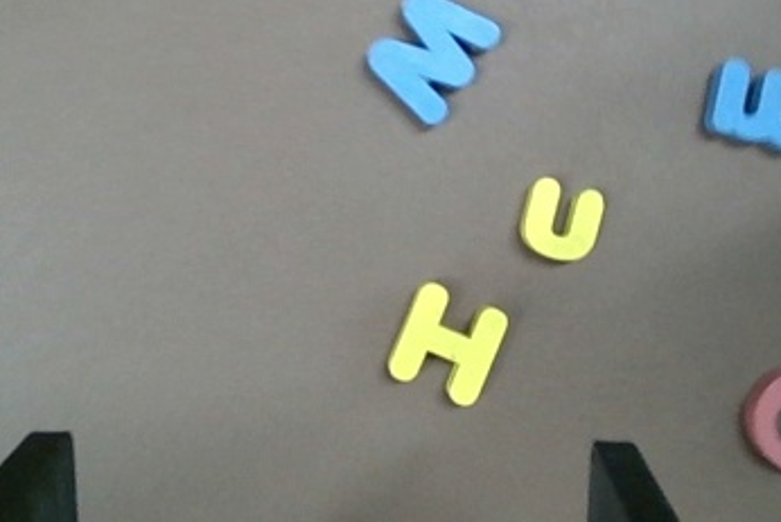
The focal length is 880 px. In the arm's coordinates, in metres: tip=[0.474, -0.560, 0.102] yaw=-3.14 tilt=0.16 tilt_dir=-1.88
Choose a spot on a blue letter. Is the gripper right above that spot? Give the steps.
Blue letter: pixel (409, 68)
Going straight down, the gripper lands at: (339, 372)
Gap right in the picture: about 0.023 m
Gap up in the picture: about 0.095 m
Picture right, in the arm's axes = (cos(yaw), sin(yaw)) = (cos(-3.14), sin(-3.14)) = (-1.000, -0.002)
Picture up, in the arm's axes = (-sin(yaw), cos(yaw)) = (0.002, -1.000)
Move = gap right * picture right + gap up * picture up = 0.023 * (-1.000, -0.002) + 0.095 * (0.002, -1.000) = (-0.023, -0.095) m
New position = tip + move = (0.474, -0.560) + (-0.023, -0.095) = (0.451, -0.655) m
Length of the move = sqrt((-0.023)^2 + (-0.095)^2) = 0.098 m
Lined up (within 0.02 m)? 0.098 >= 0.02, so no
